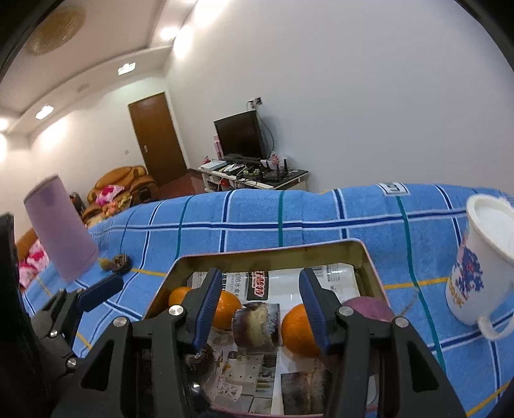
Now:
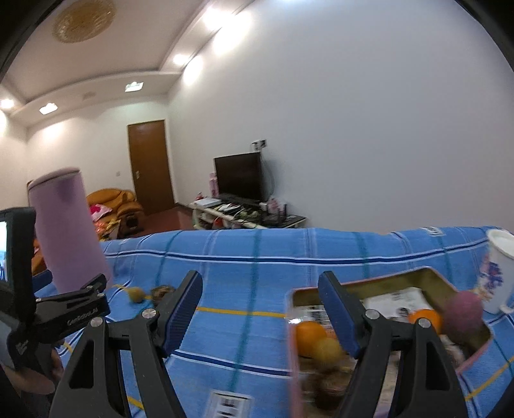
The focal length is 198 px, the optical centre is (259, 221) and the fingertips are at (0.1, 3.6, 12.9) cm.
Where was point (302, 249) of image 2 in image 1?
[219, 214]
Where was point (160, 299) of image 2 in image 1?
[115, 265]
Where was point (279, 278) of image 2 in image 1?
[196, 242]
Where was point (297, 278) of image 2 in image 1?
[211, 242]
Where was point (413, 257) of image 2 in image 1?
[348, 223]
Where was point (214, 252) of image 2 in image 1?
[155, 221]
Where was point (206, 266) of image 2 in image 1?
[148, 234]
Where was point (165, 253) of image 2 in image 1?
[126, 226]
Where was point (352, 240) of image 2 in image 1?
[273, 202]
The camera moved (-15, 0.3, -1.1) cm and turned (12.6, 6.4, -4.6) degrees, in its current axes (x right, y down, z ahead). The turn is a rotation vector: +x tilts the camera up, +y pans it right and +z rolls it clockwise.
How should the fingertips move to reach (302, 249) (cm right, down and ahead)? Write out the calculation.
Match in image 1: (219, 214)
Lens distortion: small
Without the rotation = (219, 214) rotated by (-12.6, -6.4, 4.6) degrees = (193, 254)
Parallax in x = 193 - 302 = -109 px
Pixels from centre = 193 - 259 = -66 px
Depth = (focal length * move right - pixels from centre * move ahead) / parallax = (198 * (-15) - (-66) * (-1.1)) / (-109) = (-2970 - 72.6) / (-109) = -3042.6 / (-109) = 27.9 cm
Right of the camera ~ 6.2 cm
Down from the camera ~ 4.0 cm
From the fingertips = (right, down, depth) - fingertips = (6.2, 4.0, 27.9) - (0.1, 3.6, 12.9) = (6.1, 0.4, 15.0) cm
Would closing now pinch that exact spot? no
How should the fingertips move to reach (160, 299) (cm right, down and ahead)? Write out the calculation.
Match in image 1: (115, 265)
Lens distortion: too large to triangulate
Depth by eye ~ 22.7 cm
Right of the camera ~ -13.2 cm
Down from the camera ~ 10.4 cm
From the fingertips = (right, down, depth) - fingertips = (-13.2, 10.4, 22.7) - (0.1, 3.6, 12.9) = (-13.3, 6.8, 9.8) cm
Would closing now pinch that exact spot? no
